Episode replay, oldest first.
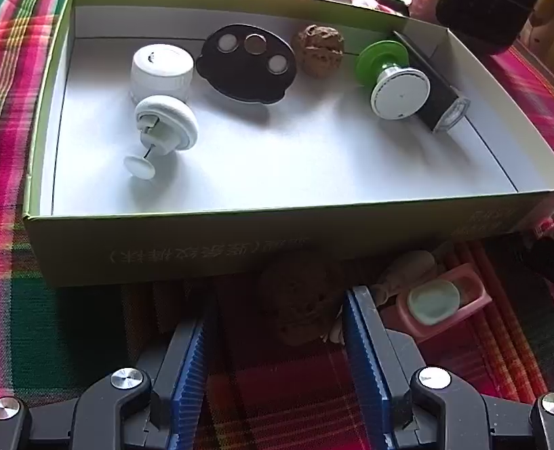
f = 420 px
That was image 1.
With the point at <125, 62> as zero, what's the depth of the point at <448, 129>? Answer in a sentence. The distance from the camera to the point at <448, 129> minus the distance to the point at <125, 62> comes out to 44mm.
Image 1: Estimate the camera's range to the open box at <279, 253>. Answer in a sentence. The open box at <279, 253> has a depth from the camera of 131mm.
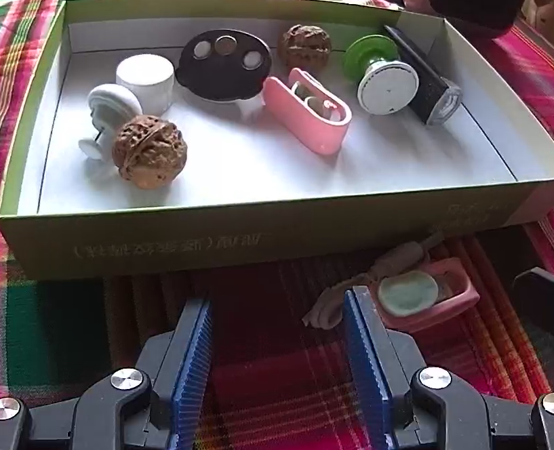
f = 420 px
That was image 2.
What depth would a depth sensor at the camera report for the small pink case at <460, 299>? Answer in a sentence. The estimated depth of the small pink case at <460, 299> from the camera is 134mm.
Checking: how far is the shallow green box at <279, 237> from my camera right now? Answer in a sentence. From the lens, the shallow green box at <279, 237> is about 134mm away.
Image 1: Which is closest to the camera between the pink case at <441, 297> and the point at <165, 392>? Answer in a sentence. Of the pink case at <441, 297> and the point at <165, 392>, the lower depth value goes to the point at <165, 392>.
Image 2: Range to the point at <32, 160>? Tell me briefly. The depth of the point at <32, 160> is 133mm.
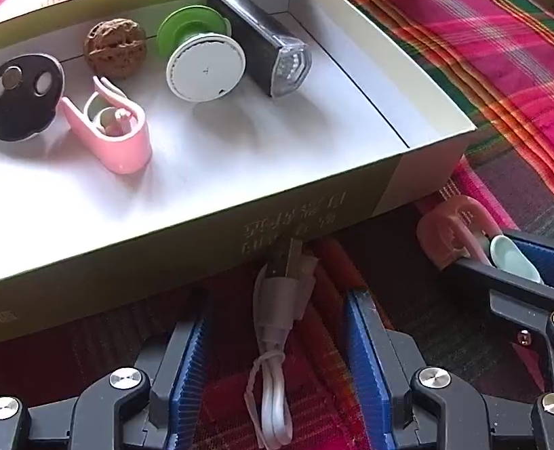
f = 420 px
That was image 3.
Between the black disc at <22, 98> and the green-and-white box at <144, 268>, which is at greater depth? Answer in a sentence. As for the black disc at <22, 98> and the green-and-white box at <144, 268>, the farther away is the black disc.
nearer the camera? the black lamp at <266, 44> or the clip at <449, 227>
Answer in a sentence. Comparing the black lamp at <266, 44> and the clip at <449, 227>, the smaller distance from the camera belongs to the clip.
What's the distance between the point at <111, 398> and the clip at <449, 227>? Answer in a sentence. The estimated distance from the clip at <449, 227> to the point at <111, 398> is 111mm.
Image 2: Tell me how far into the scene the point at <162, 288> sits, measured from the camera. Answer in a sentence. The camera sees the point at <162, 288> at a depth of 137mm.
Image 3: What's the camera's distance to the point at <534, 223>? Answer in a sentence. The point at <534, 223> has a depth from the camera of 157mm.
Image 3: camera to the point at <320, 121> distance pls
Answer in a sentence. The range from the camera to the point at <320, 121> is 175mm.
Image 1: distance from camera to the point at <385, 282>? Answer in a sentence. In camera coordinates, the point at <385, 282> has a depth of 140mm.
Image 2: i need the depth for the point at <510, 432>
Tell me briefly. Measured from the camera, the point at <510, 432> is 64mm away.
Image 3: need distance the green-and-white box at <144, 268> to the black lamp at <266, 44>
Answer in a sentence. Measured in 3D, the distance from the green-and-white box at <144, 268> to the black lamp at <266, 44> is 108mm.
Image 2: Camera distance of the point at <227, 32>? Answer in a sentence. In camera coordinates, the point at <227, 32> has a depth of 192mm.
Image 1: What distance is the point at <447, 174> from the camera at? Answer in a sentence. Looking through the camera, the point at <447, 174> is about 203mm away.
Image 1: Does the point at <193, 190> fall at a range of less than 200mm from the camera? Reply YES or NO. YES.
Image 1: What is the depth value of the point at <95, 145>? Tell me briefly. The point at <95, 145> appears at a camera distance of 149mm.
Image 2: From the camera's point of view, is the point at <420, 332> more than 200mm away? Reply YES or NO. NO.
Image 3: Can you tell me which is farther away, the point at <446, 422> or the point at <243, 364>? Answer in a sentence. Checking the point at <446, 422> against the point at <243, 364>, the farther from the camera turns out to be the point at <243, 364>.
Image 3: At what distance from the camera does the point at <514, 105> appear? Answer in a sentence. The distance between the lens and the point at <514, 105> is 200mm.
